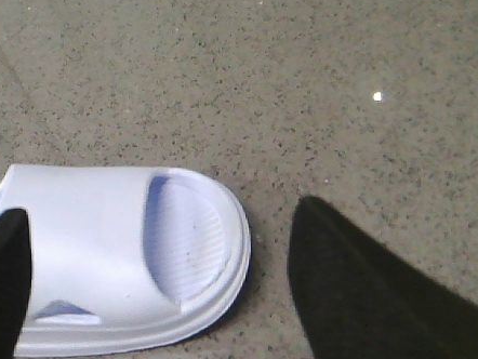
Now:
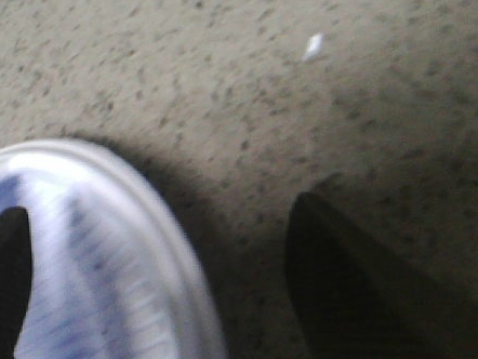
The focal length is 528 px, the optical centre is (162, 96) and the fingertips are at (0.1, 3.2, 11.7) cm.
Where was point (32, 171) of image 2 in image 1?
[179, 177]
